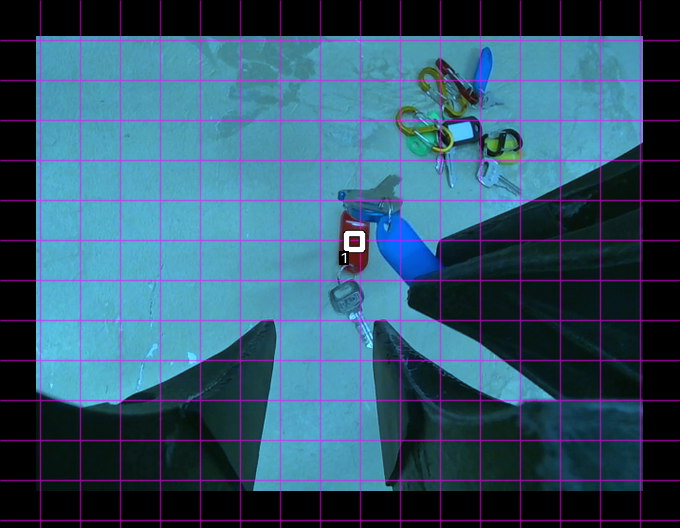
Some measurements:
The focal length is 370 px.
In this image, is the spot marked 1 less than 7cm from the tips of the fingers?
no
